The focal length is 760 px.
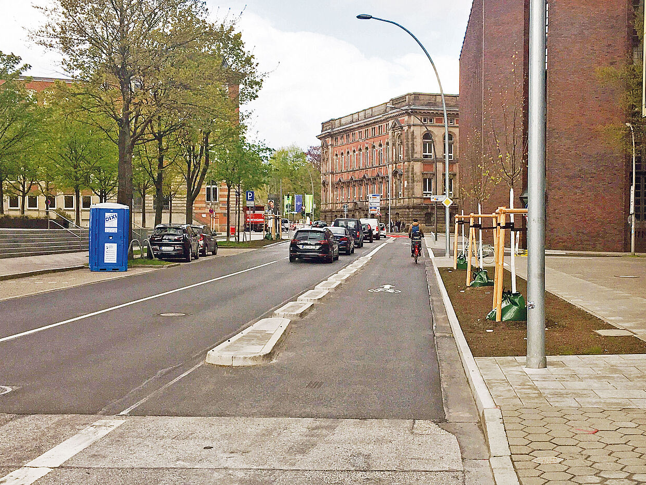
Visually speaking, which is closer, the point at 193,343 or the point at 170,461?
the point at 170,461

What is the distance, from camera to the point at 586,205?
41.9 metres

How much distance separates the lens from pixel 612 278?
22.5m

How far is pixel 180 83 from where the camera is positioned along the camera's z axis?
30998mm

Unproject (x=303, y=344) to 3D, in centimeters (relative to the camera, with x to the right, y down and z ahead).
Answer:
(-28, 149, 1110)

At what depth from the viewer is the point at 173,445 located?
234 inches

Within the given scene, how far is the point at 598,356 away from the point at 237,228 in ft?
152

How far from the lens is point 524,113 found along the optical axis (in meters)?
43.4

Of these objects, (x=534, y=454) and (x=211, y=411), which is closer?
(x=534, y=454)

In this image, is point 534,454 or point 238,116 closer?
point 534,454

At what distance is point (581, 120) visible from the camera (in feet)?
138

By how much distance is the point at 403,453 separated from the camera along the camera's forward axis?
19.0ft

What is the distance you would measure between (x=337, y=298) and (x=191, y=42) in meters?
17.2

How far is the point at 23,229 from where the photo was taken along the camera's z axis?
38432mm

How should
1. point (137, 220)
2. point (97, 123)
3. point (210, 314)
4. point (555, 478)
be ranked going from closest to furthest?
point (555, 478), point (210, 314), point (97, 123), point (137, 220)

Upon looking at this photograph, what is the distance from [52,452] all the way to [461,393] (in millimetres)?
4111

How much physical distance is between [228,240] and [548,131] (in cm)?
2225

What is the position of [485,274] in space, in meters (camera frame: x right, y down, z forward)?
(4.19, 0.84, 19.66)

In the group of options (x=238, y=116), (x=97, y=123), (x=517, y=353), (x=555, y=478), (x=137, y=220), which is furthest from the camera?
(x=137, y=220)

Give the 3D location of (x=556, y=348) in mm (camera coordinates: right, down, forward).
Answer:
(3027, 1369, 9868)

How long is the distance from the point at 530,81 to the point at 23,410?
648cm

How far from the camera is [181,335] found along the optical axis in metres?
12.0

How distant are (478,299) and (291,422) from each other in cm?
1014
